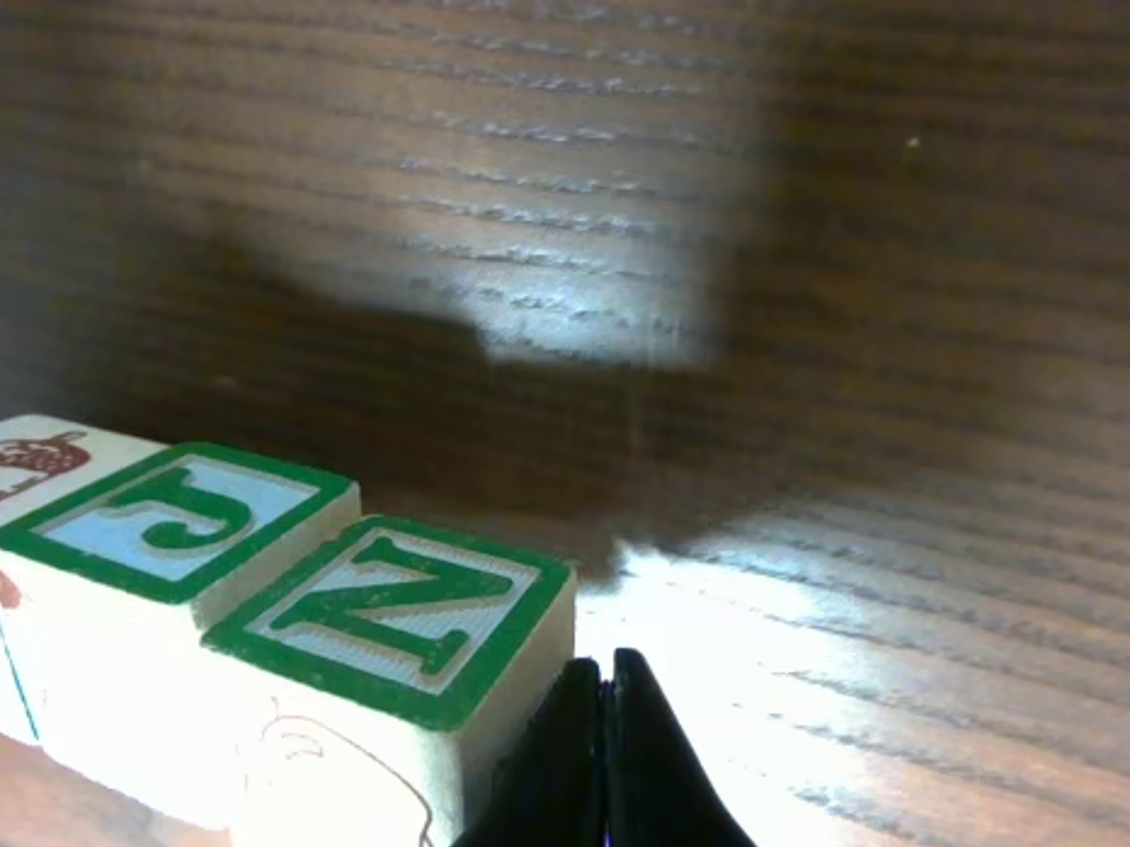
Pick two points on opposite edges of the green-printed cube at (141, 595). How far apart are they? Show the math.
Physical span ≈ 4.1 cm
Opposite edges: (67, 763), (208, 446)
Span in the image = √((208 − 67)² + (763 − 446)²) = 347 px
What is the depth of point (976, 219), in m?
0.09
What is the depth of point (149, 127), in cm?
10.4
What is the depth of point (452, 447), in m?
0.11
